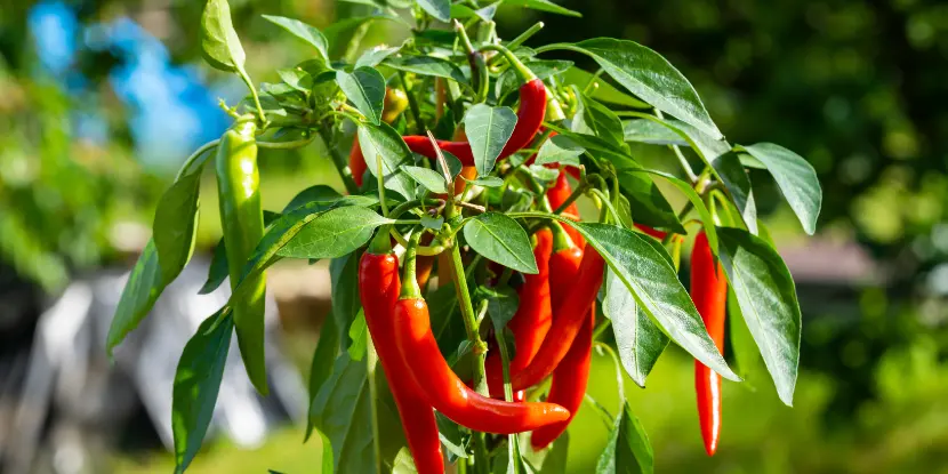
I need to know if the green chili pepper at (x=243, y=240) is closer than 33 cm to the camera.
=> no
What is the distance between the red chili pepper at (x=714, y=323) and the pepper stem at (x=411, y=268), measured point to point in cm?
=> ~16.7 cm
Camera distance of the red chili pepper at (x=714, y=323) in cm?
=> ~69.2 cm
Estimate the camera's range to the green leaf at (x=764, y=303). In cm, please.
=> ~66.3 cm
